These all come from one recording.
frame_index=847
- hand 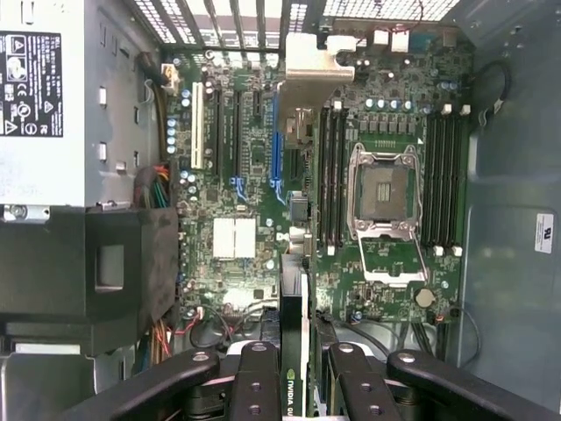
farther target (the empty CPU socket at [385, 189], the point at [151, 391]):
empty CPU socket at [385, 189]
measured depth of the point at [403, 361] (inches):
3.8
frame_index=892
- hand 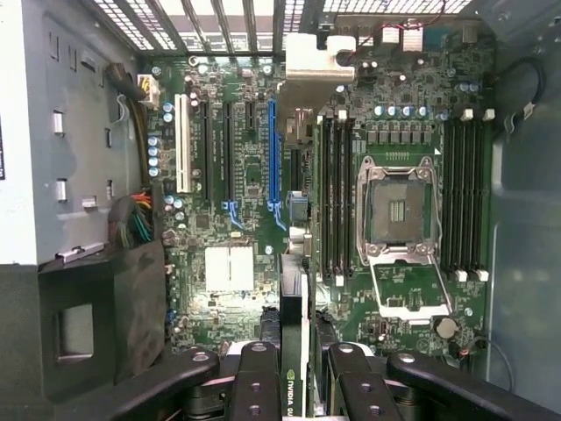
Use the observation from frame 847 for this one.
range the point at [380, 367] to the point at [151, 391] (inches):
2.5
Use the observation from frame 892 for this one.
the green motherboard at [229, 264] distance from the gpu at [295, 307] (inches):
7.7
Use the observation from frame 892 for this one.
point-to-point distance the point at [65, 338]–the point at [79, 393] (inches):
1.3
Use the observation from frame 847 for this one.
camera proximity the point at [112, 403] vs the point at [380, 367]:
point at [112, 403]
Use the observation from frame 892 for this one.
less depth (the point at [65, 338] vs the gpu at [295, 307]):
gpu at [295, 307]
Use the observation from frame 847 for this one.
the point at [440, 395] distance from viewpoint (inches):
3.4
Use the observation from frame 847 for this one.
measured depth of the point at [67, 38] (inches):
8.4
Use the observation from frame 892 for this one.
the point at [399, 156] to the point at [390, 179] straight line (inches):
0.9
